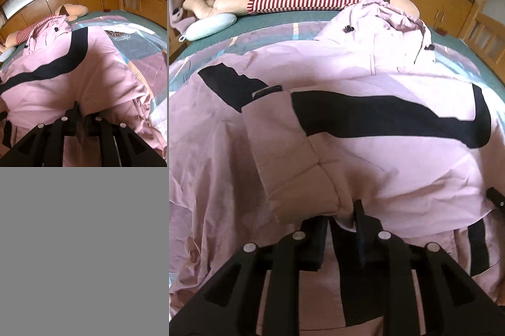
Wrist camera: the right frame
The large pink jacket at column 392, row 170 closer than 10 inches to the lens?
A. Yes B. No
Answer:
A.
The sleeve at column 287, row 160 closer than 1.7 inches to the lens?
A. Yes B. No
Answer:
B.
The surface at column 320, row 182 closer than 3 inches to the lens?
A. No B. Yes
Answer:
A.
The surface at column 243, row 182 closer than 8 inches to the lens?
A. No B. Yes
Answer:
B.
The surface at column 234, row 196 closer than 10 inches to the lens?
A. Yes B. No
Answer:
A.
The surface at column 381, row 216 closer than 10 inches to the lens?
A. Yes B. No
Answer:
A.
